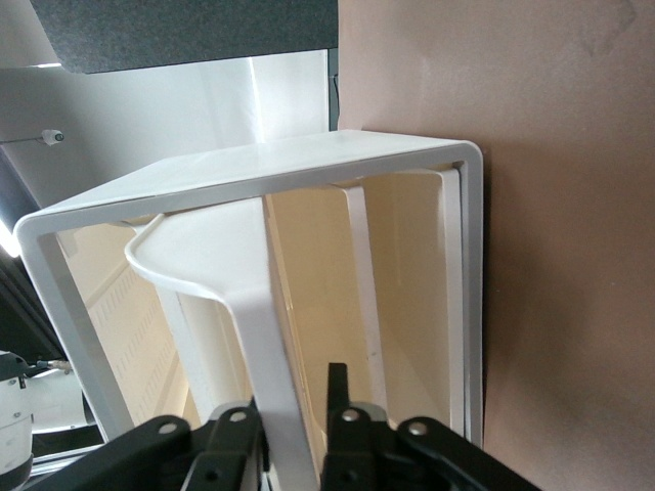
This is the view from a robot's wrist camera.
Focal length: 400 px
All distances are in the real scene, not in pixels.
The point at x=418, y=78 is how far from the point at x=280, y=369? 31.9cm
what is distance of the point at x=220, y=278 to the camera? 13.3cm
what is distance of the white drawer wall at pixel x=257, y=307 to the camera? 12.0cm
